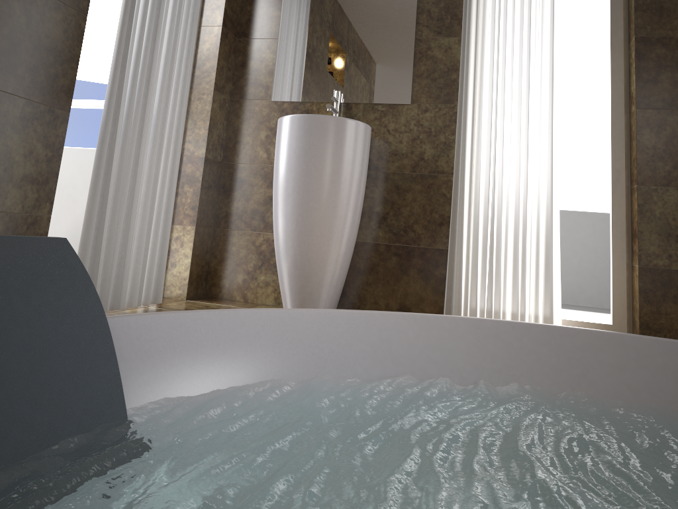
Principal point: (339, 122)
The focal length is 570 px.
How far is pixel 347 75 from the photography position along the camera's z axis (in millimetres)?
3053

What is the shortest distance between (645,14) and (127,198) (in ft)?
8.18

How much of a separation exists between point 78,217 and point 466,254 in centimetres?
196

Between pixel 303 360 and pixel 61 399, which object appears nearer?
pixel 61 399

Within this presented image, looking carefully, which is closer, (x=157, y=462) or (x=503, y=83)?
(x=157, y=462)

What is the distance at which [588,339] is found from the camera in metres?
1.32

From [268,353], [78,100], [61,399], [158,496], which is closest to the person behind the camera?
[158,496]

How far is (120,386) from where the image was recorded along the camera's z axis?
0.85 meters

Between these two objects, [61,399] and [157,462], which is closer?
[157,462]

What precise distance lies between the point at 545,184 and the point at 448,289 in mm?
662

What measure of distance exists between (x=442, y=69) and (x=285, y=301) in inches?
54.1

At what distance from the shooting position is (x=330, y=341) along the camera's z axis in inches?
48.1

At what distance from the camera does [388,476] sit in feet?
2.30

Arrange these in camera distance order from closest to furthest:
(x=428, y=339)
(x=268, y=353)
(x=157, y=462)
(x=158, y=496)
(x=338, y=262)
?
(x=158, y=496)
(x=157, y=462)
(x=268, y=353)
(x=428, y=339)
(x=338, y=262)

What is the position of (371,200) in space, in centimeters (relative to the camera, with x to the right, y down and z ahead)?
(17, 39, 289)

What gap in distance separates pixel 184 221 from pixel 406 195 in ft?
3.71

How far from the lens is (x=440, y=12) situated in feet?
9.86

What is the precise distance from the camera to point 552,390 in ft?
4.10

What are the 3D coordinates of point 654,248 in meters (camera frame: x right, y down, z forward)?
(1.39, 0.56, 2.53)

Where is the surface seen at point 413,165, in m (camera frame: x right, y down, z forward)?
(0.37, 0.21, 2.87)

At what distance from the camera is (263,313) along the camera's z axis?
1.18 metres

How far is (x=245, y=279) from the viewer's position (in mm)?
2967

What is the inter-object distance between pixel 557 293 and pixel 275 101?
169 cm
